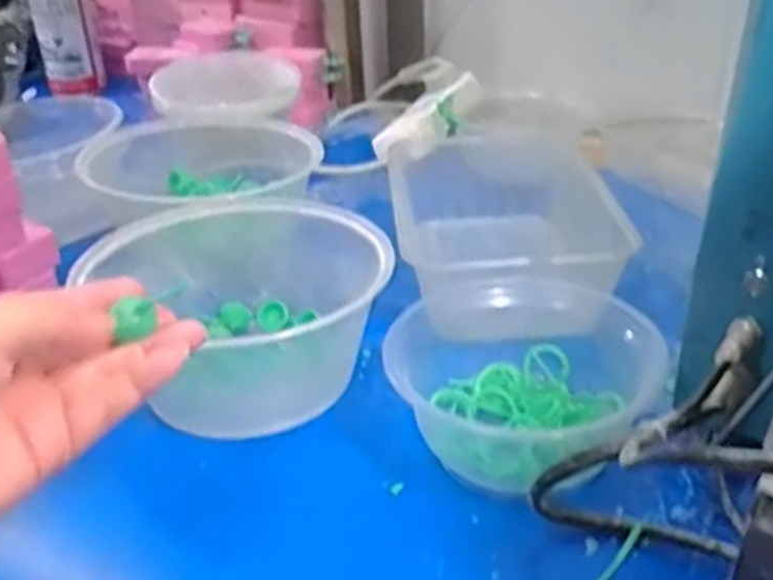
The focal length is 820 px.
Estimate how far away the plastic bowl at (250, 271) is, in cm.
48.7
